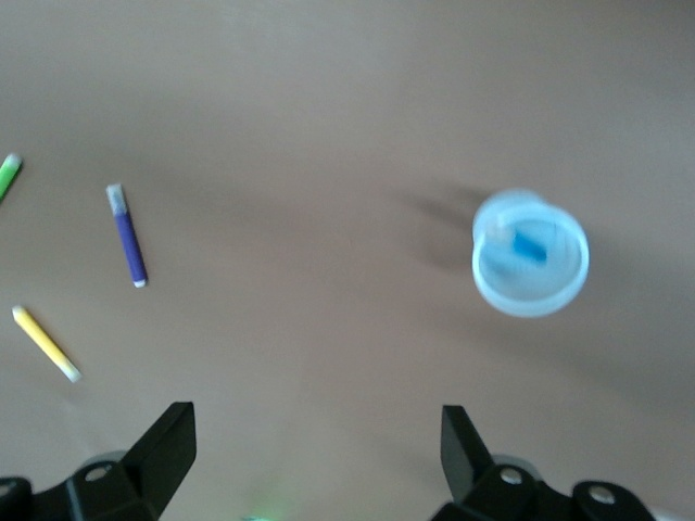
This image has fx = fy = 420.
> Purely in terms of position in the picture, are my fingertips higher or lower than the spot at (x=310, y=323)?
lower
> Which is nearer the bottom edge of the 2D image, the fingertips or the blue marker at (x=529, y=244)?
the fingertips
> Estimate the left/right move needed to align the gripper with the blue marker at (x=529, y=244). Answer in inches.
right 7.6 inches
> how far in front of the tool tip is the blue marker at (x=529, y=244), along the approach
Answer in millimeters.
around 264 millimeters
